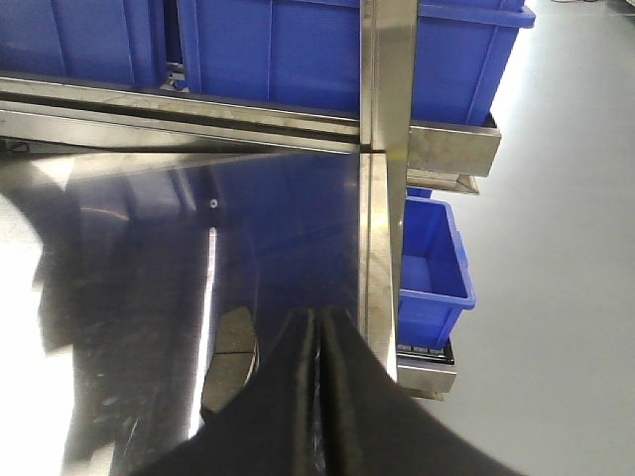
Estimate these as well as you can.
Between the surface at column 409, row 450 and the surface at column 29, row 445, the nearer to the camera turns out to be the surface at column 409, row 450.
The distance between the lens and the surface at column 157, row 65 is 712mm.
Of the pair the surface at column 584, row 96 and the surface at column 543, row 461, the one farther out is the surface at column 584, row 96.
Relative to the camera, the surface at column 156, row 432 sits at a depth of 345mm.
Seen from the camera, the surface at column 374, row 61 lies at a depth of 579mm.
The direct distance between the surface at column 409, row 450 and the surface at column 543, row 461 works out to 1284mm.
